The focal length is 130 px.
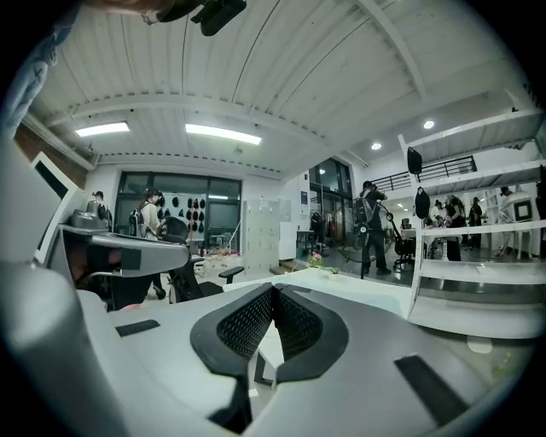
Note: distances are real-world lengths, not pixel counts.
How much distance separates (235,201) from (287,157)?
6.269ft

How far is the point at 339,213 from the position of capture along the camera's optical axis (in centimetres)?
158.9

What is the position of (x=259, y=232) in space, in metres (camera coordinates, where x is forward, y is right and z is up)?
(3.129, -0.353, -0.269)

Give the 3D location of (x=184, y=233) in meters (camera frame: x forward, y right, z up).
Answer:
(0.750, -0.590, -0.078)

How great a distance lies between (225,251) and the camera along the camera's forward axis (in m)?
3.151

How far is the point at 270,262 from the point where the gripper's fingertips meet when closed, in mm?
3256

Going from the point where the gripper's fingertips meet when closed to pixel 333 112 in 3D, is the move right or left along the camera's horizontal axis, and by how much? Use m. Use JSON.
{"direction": "right", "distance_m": 0.947}

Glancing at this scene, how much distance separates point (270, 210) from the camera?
3.300m

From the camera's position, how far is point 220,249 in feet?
10.176

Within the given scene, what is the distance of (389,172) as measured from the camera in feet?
16.540

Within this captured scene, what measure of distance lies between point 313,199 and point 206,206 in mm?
3934

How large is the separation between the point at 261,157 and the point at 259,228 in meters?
1.791

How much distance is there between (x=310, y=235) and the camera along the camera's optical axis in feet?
13.802

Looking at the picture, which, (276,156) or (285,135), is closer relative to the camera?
(285,135)

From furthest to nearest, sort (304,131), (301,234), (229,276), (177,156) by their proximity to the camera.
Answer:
(301,234), (177,156), (304,131), (229,276)

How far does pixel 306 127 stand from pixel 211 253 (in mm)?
3458

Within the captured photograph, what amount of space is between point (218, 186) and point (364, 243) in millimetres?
3628

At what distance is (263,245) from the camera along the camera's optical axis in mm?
3150

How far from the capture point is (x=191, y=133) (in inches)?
76.94

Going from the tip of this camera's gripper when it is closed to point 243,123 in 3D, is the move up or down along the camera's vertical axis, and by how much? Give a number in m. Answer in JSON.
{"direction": "up", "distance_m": 1.759}

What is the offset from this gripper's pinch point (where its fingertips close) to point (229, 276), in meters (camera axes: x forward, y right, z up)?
(0.788, -0.331, -0.355)

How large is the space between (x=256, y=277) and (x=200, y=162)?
316.3 cm

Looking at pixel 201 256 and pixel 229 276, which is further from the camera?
pixel 201 256

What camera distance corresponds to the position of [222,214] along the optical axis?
11.298 feet

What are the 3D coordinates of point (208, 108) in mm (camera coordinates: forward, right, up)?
(1330, -909, 1565)

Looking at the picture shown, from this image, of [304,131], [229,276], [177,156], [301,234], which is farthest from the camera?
[301,234]

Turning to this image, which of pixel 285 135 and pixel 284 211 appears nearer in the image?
pixel 285 135
